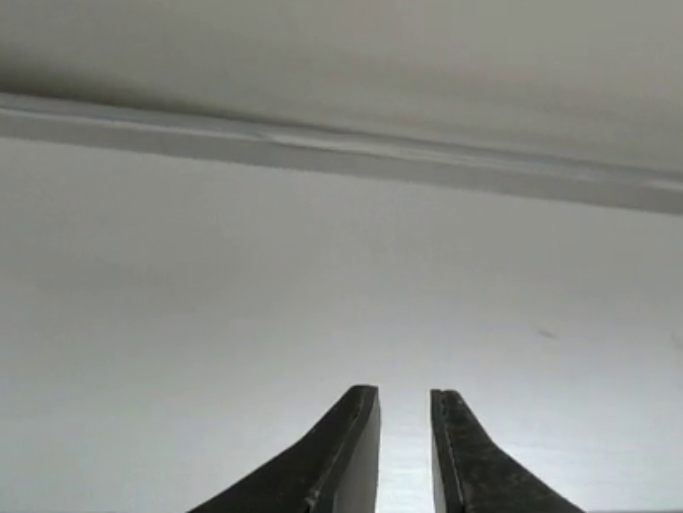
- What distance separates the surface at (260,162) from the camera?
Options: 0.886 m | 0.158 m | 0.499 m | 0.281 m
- 0.499 m
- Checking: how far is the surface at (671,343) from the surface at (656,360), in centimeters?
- 2.1 cm
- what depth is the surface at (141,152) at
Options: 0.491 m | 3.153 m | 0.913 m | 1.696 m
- 0.491 m
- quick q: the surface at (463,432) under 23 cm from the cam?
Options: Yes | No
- Yes
